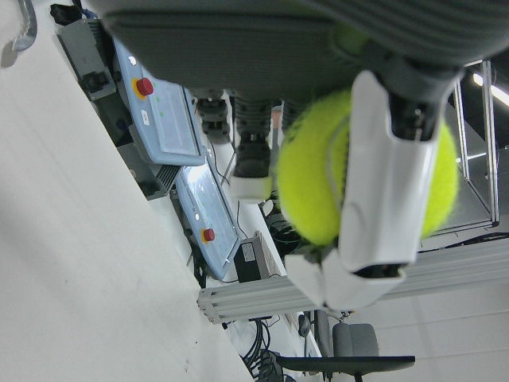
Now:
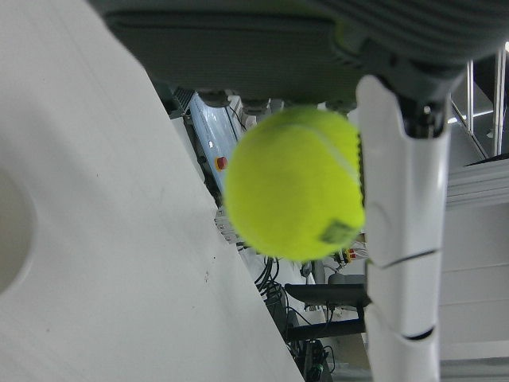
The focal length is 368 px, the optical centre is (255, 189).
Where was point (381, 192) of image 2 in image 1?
on the gripper
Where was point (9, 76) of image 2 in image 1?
out of view
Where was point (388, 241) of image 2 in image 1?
on the gripper
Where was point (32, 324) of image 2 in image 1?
out of view
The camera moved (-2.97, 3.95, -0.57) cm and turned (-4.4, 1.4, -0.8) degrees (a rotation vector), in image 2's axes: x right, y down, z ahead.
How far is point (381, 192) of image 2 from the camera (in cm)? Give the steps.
Match in image 1: it moves with the camera, so can't triangulate
Depth by eye ≈ 9.2 cm
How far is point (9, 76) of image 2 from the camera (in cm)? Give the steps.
Match in image 1: out of view, so can't triangulate
Depth by eye ≈ 31.7 cm
